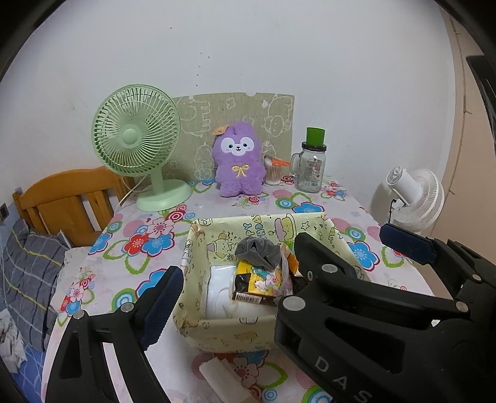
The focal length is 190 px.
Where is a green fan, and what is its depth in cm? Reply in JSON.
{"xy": [136, 125], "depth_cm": 30.3}
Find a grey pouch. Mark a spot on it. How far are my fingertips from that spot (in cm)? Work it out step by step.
Where the fingertips would meet: at (249, 266), depth ≈ 13.1 cm
Grey pouch: at (257, 251), depth ≈ 22.6 cm
Forward = object depth - fingertip depth = 22.6 - 13.1 = 9.5 cm
Right of the fingertips ≈ 0.9 cm
Down from the fingertips ≈ 0.6 cm
Total distance = √(forward² + right² + down²) = √(9.5² + 0.9² + 0.6²) = 9.6 cm
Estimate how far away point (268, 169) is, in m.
0.55
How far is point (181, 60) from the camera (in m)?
0.40
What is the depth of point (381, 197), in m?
0.76
